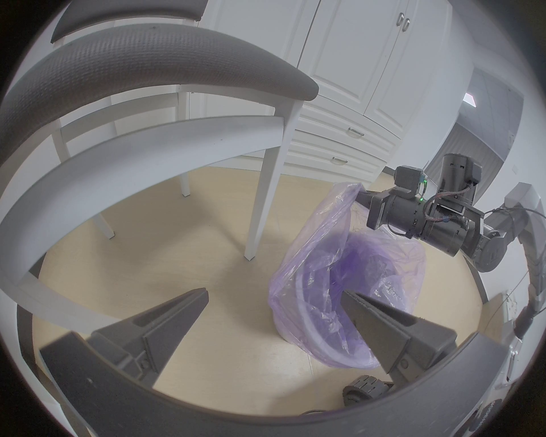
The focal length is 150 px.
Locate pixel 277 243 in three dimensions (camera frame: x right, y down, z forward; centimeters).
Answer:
(1.8, 8.7, 50.9)

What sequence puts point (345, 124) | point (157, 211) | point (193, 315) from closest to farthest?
1. point (193, 315)
2. point (157, 211)
3. point (345, 124)

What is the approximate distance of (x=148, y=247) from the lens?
14.50 inches

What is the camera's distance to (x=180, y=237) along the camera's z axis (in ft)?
1.398

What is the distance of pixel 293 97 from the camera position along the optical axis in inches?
4.62

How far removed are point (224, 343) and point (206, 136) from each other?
0.402 m

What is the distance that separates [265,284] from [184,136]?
40.2cm

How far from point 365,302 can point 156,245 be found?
52.2 centimetres

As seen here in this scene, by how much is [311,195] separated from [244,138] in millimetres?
671

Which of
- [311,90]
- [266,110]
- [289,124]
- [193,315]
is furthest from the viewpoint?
[266,110]

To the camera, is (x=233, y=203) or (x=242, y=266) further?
(x=233, y=203)

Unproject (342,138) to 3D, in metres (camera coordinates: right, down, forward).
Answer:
(0.365, -0.419, 0.669)

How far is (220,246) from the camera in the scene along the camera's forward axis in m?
0.445

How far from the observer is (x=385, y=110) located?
55.0 cm

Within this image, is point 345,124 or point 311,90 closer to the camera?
point 311,90

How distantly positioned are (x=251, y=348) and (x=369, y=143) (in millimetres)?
1051

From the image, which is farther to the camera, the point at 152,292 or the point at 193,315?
the point at 152,292

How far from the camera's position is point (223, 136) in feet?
0.372

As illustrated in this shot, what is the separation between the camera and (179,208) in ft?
1.628

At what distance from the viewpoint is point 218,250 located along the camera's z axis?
0.434 meters

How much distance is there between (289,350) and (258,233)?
1.018 ft

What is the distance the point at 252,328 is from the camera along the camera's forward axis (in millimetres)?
313

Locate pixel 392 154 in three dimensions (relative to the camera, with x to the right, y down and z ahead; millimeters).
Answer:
(802, -430, 769)
